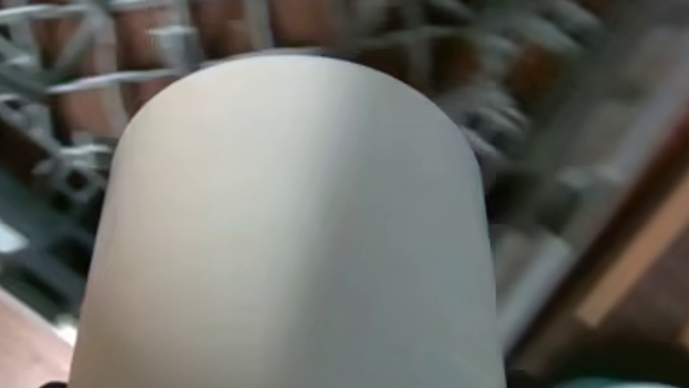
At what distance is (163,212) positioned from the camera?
78mm

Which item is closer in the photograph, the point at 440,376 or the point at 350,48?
the point at 440,376

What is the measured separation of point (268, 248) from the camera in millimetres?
72

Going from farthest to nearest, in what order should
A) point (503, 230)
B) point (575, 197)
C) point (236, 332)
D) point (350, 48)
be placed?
point (350, 48), point (503, 230), point (575, 197), point (236, 332)

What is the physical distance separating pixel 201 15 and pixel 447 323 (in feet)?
0.807

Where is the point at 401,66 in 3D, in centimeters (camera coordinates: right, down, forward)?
(2.7, -6.4, 30.3)

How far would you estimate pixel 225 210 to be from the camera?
75 mm

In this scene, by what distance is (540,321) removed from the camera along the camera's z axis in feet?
1.077

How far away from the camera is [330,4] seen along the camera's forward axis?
0.971 ft

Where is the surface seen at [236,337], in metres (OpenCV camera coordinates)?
(-0.013, 0.017, 0.068)

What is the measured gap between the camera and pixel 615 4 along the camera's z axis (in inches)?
12.17

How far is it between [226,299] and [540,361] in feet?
0.967

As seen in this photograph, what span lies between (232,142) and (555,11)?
27.8 cm

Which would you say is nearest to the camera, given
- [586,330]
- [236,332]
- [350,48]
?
[236,332]

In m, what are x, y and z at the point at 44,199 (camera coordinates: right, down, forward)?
(-0.143, 0.003, 0.266)

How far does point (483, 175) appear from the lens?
0.313 meters

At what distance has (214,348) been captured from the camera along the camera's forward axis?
68 mm

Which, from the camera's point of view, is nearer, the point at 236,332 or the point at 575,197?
the point at 236,332

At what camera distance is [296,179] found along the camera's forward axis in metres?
0.077

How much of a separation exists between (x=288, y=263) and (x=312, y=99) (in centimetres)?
2.4

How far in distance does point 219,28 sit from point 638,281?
25.7 centimetres

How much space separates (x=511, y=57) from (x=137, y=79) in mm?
187

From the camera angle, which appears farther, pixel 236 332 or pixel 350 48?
pixel 350 48
